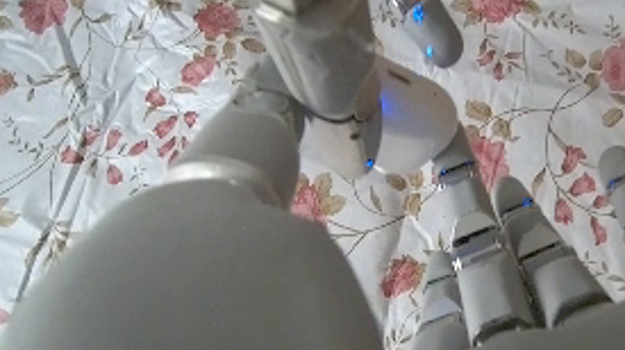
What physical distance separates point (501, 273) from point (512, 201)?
0.152 ft

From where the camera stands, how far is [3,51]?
69.5 cm

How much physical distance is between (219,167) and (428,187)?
1.426 ft

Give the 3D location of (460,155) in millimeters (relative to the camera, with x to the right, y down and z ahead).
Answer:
(47, -6, 153)

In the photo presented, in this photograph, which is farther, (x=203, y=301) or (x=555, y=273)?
(x=555, y=273)

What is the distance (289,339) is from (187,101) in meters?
0.569

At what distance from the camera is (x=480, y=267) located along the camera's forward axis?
0.401ft

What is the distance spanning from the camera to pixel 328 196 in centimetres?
52.2

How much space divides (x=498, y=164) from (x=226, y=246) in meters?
0.465

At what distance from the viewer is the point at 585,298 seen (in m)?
0.095

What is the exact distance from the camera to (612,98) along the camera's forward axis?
0.471 meters

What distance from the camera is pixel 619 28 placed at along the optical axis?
495 mm

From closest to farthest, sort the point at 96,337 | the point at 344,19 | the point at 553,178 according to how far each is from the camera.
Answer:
the point at 96,337, the point at 344,19, the point at 553,178

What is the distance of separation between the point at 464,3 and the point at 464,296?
513mm

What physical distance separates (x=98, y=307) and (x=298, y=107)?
0.075 m

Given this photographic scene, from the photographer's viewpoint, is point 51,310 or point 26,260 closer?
point 51,310

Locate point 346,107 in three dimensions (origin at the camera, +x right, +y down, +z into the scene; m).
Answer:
(0.009, -0.014, 0.120)

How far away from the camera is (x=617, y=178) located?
14.0cm

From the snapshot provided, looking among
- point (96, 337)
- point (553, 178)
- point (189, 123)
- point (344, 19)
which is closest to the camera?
point (96, 337)

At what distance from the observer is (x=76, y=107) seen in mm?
640

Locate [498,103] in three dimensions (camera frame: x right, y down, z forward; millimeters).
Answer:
(196, -69, 502)

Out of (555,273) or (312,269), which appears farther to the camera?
(555,273)

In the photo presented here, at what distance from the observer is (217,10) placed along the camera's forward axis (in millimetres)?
630
